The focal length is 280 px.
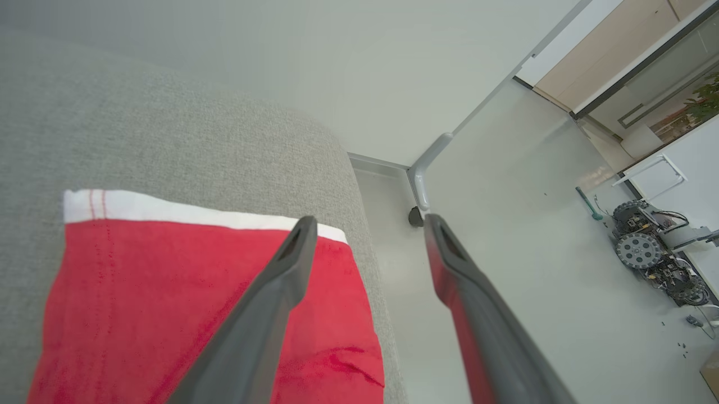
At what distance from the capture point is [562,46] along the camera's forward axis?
8.007 ft

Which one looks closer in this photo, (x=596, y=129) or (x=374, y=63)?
(x=374, y=63)

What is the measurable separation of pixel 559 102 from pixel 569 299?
271.4 cm

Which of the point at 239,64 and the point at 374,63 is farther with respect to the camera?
the point at 374,63

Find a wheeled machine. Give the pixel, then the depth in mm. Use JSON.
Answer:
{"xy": [646, 252], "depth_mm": 1463}

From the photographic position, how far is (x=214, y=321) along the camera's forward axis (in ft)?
0.440

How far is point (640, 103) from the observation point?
2836 mm

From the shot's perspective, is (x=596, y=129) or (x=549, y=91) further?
(x=596, y=129)

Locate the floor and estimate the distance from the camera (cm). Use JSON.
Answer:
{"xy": [506, 225], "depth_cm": 119.7}

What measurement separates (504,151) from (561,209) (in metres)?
0.466

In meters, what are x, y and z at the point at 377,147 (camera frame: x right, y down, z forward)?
(0.049, -0.155, 0.779)

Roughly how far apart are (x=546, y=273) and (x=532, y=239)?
16.0 centimetres

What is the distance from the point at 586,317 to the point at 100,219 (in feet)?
5.010

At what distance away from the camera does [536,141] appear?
6.599 ft

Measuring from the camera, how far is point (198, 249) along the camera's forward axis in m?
0.147

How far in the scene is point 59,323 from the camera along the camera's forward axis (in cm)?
11.2

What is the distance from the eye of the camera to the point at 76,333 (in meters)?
0.112

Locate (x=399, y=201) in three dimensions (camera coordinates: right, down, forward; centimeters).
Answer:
(13.4, -0.3, 93.2)

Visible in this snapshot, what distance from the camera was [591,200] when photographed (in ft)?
6.204
